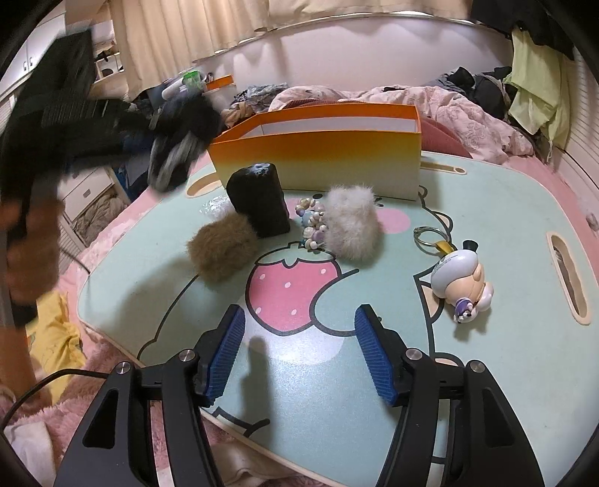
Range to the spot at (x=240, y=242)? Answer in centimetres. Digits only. 16.9
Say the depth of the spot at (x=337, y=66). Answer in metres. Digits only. 0.950
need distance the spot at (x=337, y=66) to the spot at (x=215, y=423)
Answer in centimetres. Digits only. 143.1
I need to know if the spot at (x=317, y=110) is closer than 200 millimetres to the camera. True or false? False.
